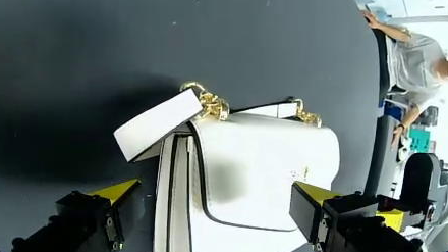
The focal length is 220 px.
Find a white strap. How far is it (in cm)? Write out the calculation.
Pixel: (148, 128)
Opposite edges: (149, 109), (166, 135)
Apparent size = sqrt((166 - 149)^2 + (135 - 109)^2) = 31 px
True size: about 1.6 cm
Depth = focal length * true size / apparent size = 220 * 1.6 / 31 = 11.4 cm
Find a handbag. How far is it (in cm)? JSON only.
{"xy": [229, 167], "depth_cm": 12.3}
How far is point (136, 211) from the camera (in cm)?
9.9
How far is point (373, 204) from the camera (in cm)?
6.3
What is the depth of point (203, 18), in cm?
16.8
